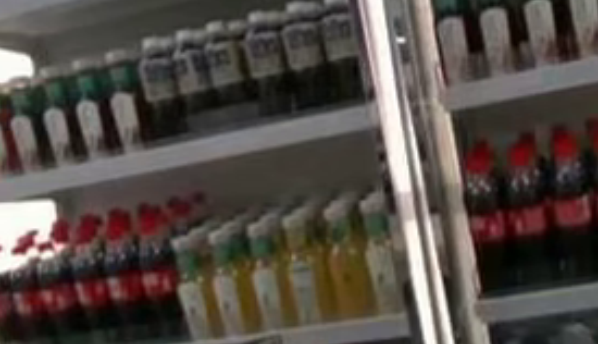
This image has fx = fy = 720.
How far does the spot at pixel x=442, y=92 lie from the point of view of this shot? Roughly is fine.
45 inches
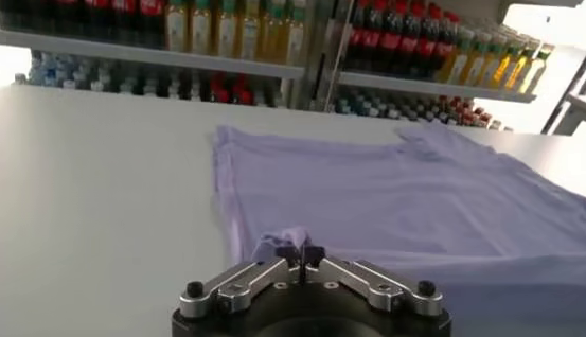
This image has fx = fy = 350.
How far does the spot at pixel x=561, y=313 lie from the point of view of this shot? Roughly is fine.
13 inches
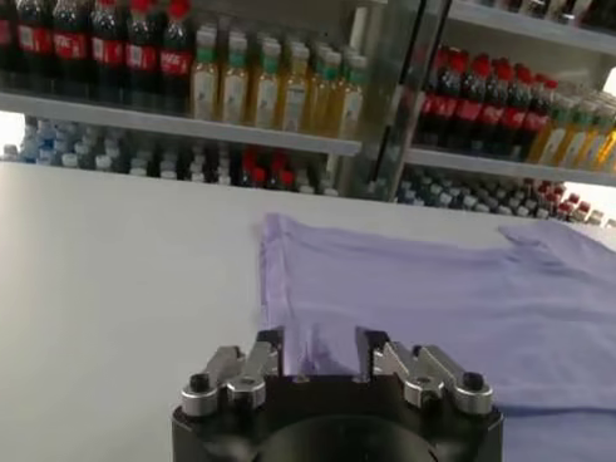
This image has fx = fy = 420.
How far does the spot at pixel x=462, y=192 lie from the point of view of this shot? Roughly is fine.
53 inches
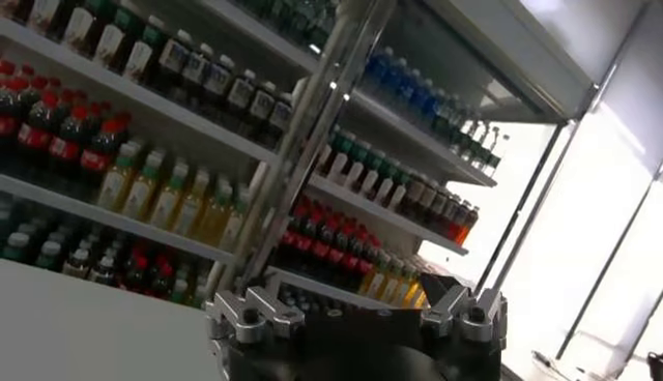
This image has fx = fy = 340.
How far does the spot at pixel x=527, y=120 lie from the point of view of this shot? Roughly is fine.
66 inches
